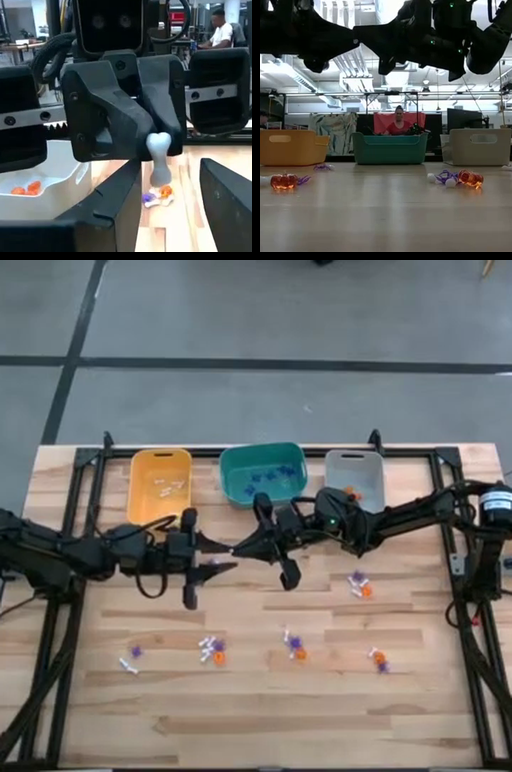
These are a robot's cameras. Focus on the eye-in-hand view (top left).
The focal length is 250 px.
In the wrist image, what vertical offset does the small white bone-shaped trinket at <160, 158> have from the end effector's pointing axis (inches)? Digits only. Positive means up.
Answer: 0.4
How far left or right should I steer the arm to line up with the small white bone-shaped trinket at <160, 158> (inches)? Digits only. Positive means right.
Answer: -0.2
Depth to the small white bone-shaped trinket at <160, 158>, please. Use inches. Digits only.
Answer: 3.8
